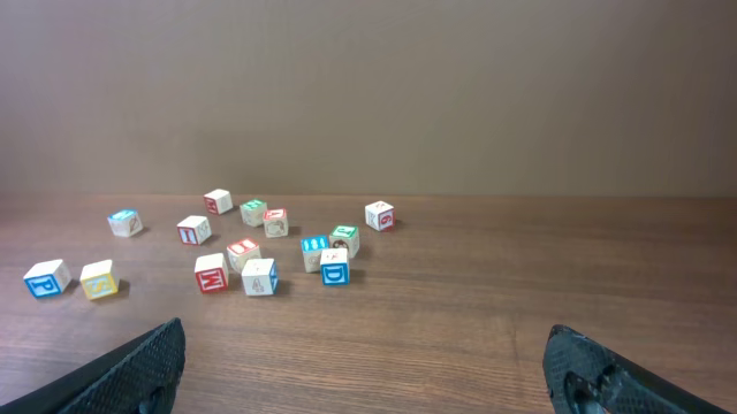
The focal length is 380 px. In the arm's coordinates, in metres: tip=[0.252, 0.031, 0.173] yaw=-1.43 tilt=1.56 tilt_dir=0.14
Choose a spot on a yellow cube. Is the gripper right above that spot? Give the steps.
Yellow cube: pixel (98, 281)
Spot straight below the gripper: below the image
Error right in the image ≈ -0.312 m
Error up in the image ≈ 0.267 m
Image right, in the arm's axes = (cos(yaw), sin(yaw)) = (cos(-1.43), sin(-1.43)) = (0.140, -0.990)
Image up, in the arm's axes = (-sin(yaw), cos(yaw)) = (0.990, 0.140)
Move = error right · image right + error up · image up = -0.312 · (0.140, -0.990) + 0.267 · (0.990, 0.140) = (0.221, 0.346) m
Target = tip + move = (0.252, 0.031) + (0.221, 0.346) = (0.473, 0.377) m
Distance to move = √(0.221² + 0.346²) = 0.411 m
Lined up (within 0.02 m)? 0.411 ≥ 0.02, so no
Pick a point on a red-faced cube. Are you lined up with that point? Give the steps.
Red-faced cube: pixel (211, 270)
Spot straight below the gripper: below the image
Error right in the image ≈ -0.180 m
Error up in the image ≈ 0.268 m
Image right, in the arm's axes = (cos(yaw), sin(yaw)) = (cos(-1.43), sin(-1.43)) = (0.140, -0.990)
Image up, in the arm's axes = (-sin(yaw), cos(yaw)) = (0.990, 0.140)
Move = error right · image right + error up · image up = -0.180 · (0.140, -0.990) + 0.268 · (0.990, 0.140) = (0.240, 0.216) m
Target = tip + move = (0.252, 0.031) + (0.240, 0.216) = (0.492, 0.247) m
Distance to move = √(0.240² + 0.216²) = 0.323 m
Lined up (within 0.02 m)? 0.323 ≥ 0.02, so no
